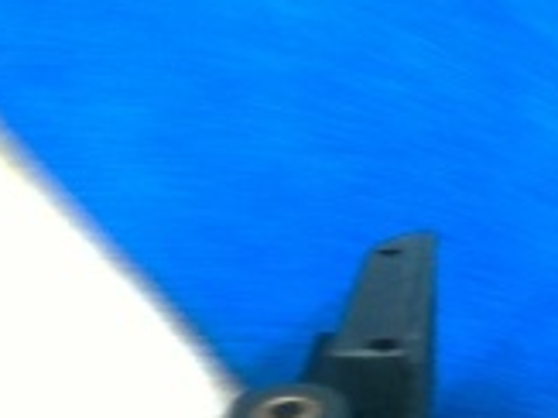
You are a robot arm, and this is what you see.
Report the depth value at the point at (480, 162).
15.2 centimetres
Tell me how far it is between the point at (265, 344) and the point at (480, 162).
5.9 centimetres
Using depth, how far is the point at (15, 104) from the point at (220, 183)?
4.2 centimetres
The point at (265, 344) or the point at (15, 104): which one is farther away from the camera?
The point at (15, 104)
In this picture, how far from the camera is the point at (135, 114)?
15.9 centimetres
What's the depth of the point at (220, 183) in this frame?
15.1 centimetres
